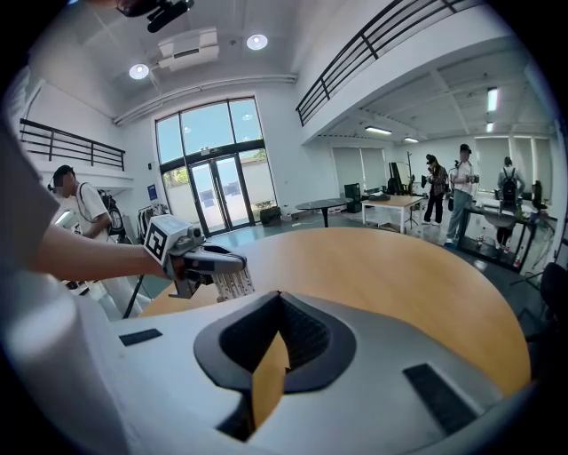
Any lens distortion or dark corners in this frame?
Yes, it's a wide fisheye-style view with strong curvature and black corners.

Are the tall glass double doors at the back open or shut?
The glass double doors look shut.

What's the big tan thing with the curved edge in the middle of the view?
It's a table with a rounded wood-coloured top.

Need depth of pixel x=332, y=163 from the camera. Tell me briefly.
Roughly 4.03m.

